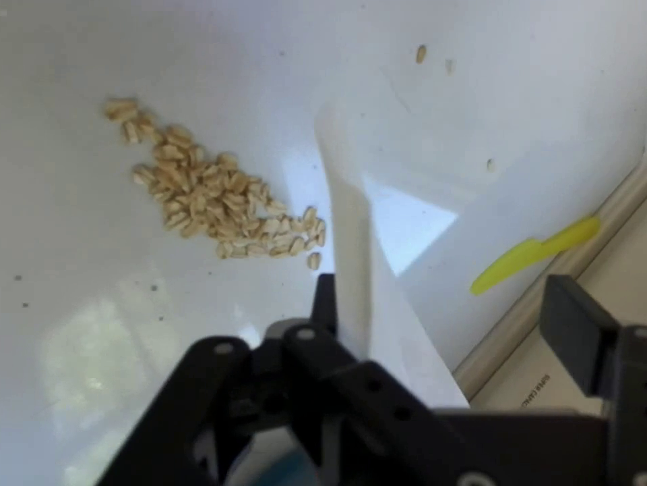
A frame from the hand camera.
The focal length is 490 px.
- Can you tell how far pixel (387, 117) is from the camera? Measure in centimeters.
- Estimated at 22.8 centimeters.
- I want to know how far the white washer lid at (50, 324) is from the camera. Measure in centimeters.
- It's about 17.6 centimeters away.
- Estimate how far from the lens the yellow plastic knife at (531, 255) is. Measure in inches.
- Its depth is about 14.6 inches.
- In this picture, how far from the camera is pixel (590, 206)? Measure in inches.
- Roughly 15.9 inches from the viewpoint.
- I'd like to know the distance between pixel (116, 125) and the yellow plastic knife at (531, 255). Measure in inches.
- It comes to 12.2 inches.
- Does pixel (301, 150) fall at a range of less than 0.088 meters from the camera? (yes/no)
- no
